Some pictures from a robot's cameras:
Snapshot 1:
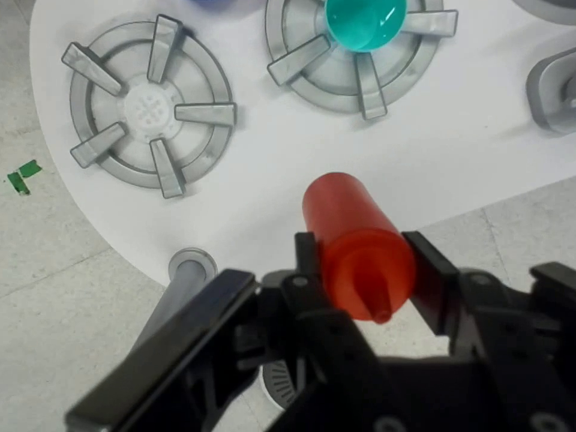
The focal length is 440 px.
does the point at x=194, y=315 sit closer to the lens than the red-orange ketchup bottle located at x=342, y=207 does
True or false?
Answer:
true
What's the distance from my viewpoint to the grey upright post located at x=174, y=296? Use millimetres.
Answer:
329
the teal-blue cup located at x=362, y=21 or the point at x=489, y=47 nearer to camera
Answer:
teal-blue cup located at x=362, y=21
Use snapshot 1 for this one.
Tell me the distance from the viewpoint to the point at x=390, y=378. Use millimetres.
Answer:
82
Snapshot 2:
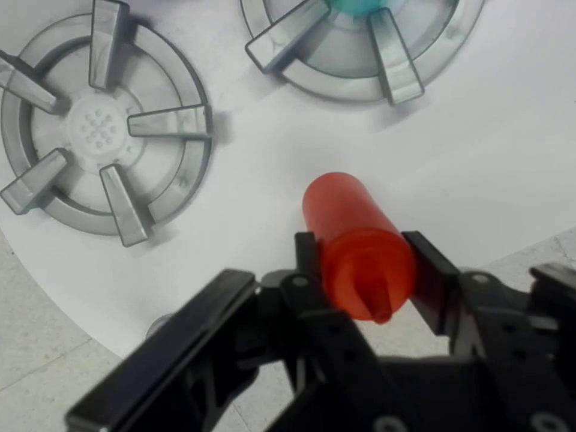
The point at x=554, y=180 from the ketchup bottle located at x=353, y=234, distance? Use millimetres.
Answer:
165
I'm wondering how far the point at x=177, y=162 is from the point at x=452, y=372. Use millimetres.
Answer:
207
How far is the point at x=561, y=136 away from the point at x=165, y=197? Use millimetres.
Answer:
228
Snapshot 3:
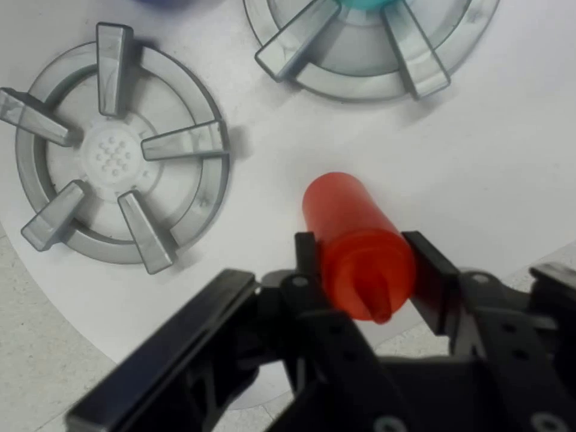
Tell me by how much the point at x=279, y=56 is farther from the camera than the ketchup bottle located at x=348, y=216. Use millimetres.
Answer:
53
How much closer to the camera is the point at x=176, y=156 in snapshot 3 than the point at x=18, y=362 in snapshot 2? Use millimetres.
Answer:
576
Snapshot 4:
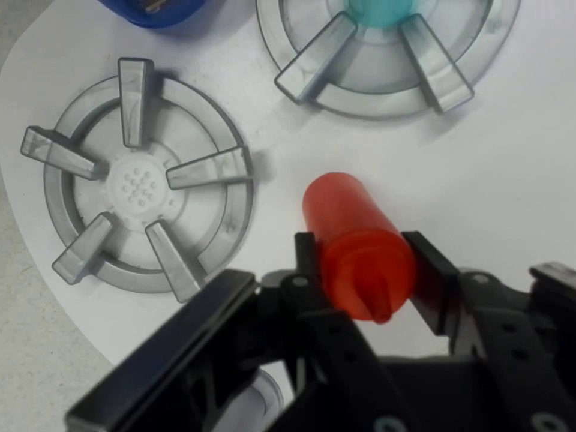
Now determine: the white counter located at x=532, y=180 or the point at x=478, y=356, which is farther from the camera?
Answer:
white counter located at x=532, y=180
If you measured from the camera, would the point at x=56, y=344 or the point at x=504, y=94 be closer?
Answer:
point at x=504, y=94
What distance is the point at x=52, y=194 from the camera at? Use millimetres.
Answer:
268
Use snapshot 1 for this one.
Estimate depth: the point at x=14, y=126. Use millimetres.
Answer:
805
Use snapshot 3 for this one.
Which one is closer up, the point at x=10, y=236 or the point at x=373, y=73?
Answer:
point at x=373, y=73
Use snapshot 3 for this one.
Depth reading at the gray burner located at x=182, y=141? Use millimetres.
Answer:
231
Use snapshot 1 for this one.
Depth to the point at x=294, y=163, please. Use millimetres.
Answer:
366
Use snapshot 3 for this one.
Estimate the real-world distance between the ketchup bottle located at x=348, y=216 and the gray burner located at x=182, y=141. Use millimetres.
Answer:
110
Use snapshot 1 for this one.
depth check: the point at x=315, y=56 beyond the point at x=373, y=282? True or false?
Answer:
true
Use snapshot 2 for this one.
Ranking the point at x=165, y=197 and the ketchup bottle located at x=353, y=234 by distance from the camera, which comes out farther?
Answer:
point at x=165, y=197
